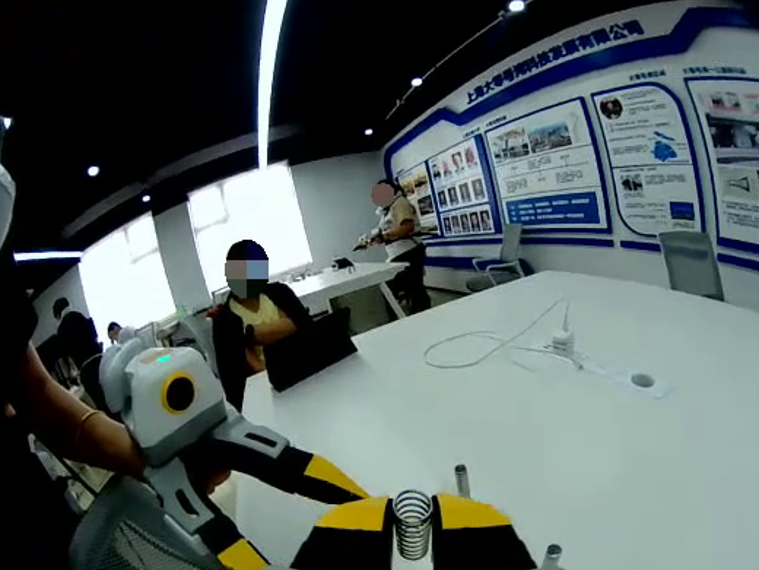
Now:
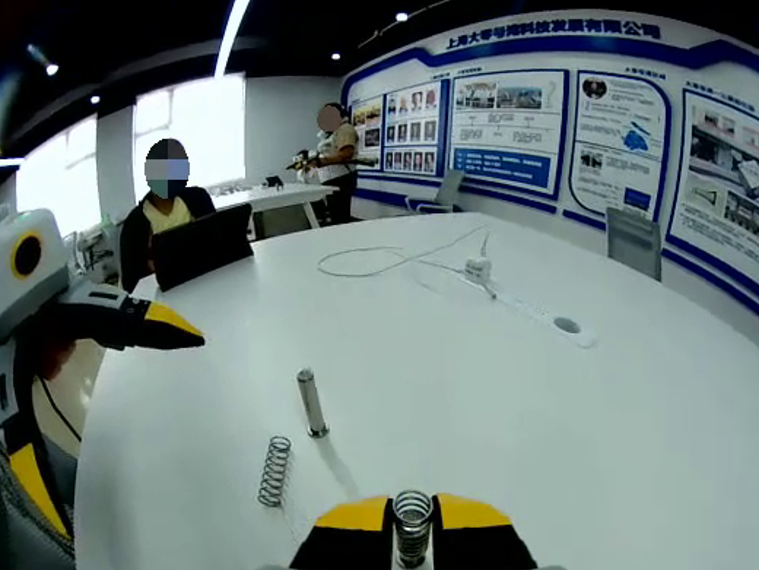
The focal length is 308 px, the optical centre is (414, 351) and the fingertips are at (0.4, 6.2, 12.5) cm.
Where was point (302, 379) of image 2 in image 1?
[458, 473]
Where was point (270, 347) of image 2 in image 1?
[409, 443]
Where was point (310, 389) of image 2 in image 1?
[463, 480]
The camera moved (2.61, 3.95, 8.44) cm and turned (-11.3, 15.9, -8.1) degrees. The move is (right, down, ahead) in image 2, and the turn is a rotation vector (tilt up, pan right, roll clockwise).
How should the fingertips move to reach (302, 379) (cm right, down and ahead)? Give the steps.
In image 1: (458, 473)
Lens distortion: too large to triangulate
Estimated depth ≈ 18.9 cm
Right of the camera ≈ -7.2 cm
Down from the camera ≈ 1.8 cm
From the fingertips = (right, down, depth) - fingertips = (-7.2, 1.8, 18.9) - (0.4, 6.2, 12.5) = (-7.6, -4.4, 6.4) cm
Between the fingers? no
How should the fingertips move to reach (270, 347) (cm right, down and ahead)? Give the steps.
In image 1: (409, 443)
Lens distortion: too large to triangulate
Estimated depth ≈ 31.3 cm
Right of the camera ≈ -15.8 cm
Down from the camera ≈ -0.5 cm
From the fingertips = (right, down, depth) - fingertips = (-15.8, -0.5, 31.3) - (0.4, 6.2, 12.5) = (-16.2, -6.7, 18.8) cm
Between the fingers? no
